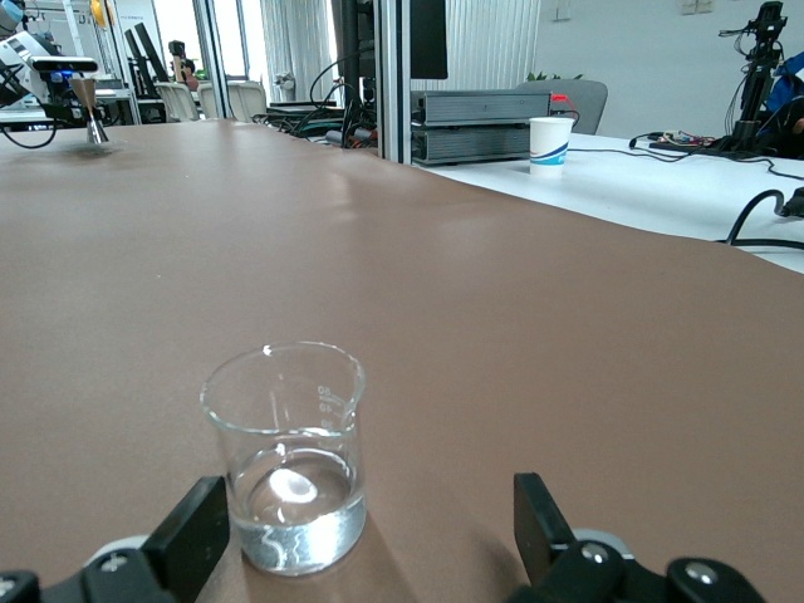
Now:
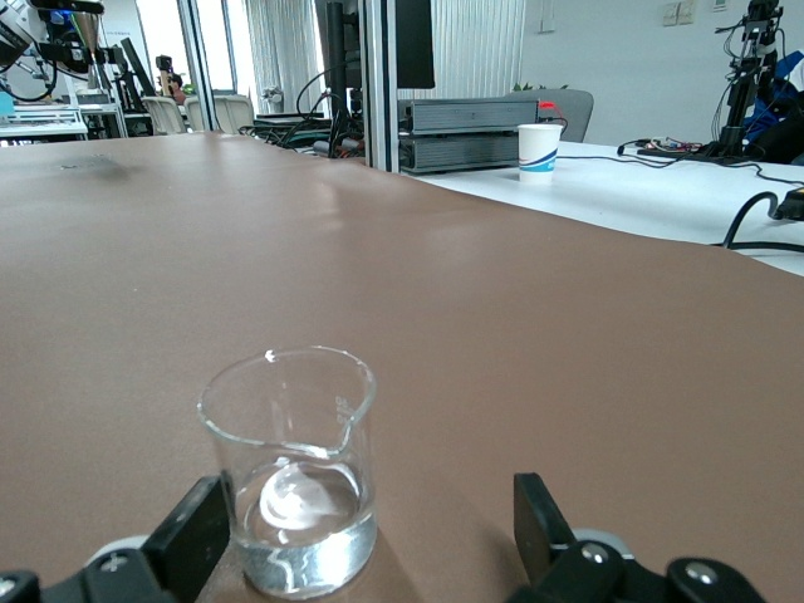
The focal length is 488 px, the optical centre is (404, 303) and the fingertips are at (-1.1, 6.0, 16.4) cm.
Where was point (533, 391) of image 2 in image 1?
[535, 381]
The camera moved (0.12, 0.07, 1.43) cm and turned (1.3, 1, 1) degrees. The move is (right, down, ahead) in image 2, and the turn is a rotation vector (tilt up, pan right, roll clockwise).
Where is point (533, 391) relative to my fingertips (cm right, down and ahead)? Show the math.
Match in image 1: (535, 381)
Lens distortion: small
Without the rotation = (535, 381) rotated by (-1.3, -1, -1) degrees = (528, 390)
Disparity in x = 528 - 533 = -5 px, too small to triangulate
Depth by eye ≈ 23.4 cm
Right of the camera = (x - centre x) · depth / focal length = (533 - 404) · 23.4 / 488 = 6.2 cm
Down from the camera = (y - centre y) · depth / focal length = (391 - 303) · 23.4 / 488 = 4.2 cm
From the fingertips = (right, down, depth) - fingertips = (6.2, 4.2, 23.4) - (-1.1, 6.0, 16.4) = (7.3, -1.8, 7.0) cm
Between the fingers? no
